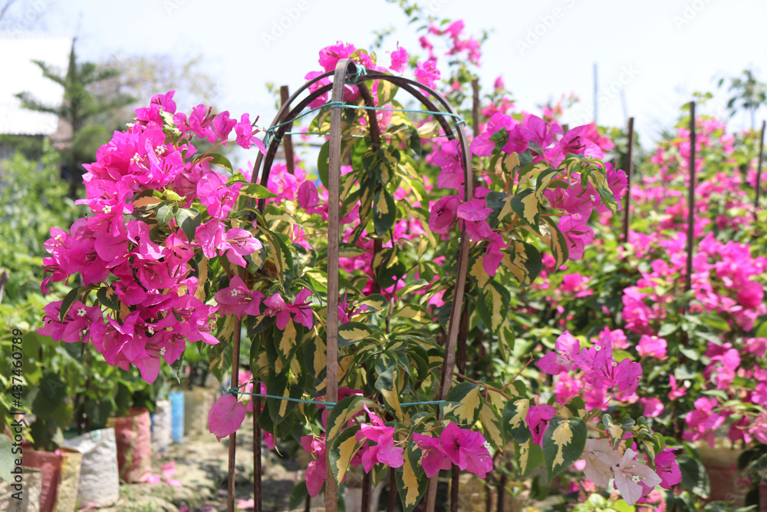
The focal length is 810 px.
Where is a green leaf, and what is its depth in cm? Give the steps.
Location: (563, 444)
Edge pixels: (548, 480), (574, 417)
Size in the image = √((574 - 548)² + (480 - 417)²) = 68 px
Real size ≈ 6.9 cm
Distance from the camera = focal length × real size / size in the image = 810 × 6.9 / 68 = 82.2 cm
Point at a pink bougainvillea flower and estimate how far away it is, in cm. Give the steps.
Location: (381, 444)
Edge pixels: (363, 405), (390, 467)
Size in the image = √((390 - 363)² + (467 - 405)²) = 68 px
Real size ≈ 6.9 cm
Distance from the camera = focal length × real size / size in the image = 810 × 6.9 / 68 = 82.2 cm
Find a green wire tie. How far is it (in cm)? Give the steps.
Location: (323, 403)
Edge pixels: (226, 394), (442, 403)
Size in the image = √((442 - 226)² + (403 - 394)²) = 216 px
Real size ≈ 25.6 cm
Distance from the camera = focal length × real size / size in the image = 810 × 25.6 / 216 = 96.0 cm
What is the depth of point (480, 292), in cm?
103.0
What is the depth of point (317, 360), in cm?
96.3
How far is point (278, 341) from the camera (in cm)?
94.3
